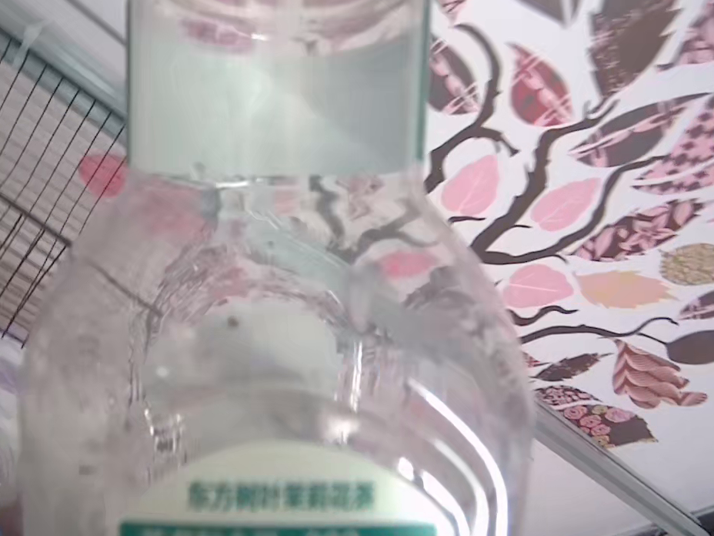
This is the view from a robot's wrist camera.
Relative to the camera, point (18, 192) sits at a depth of 416 millimeters.
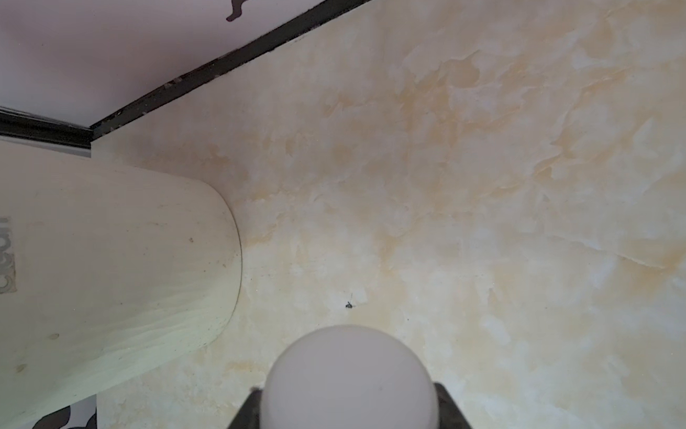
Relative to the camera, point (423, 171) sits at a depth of 327 millimeters.
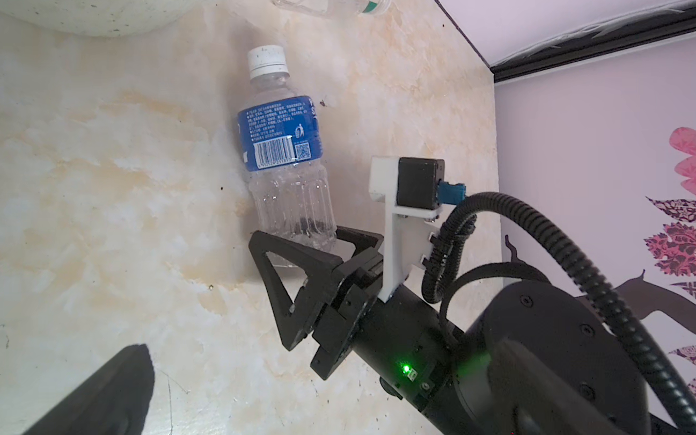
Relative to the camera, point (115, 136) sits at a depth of 218 millimeters.
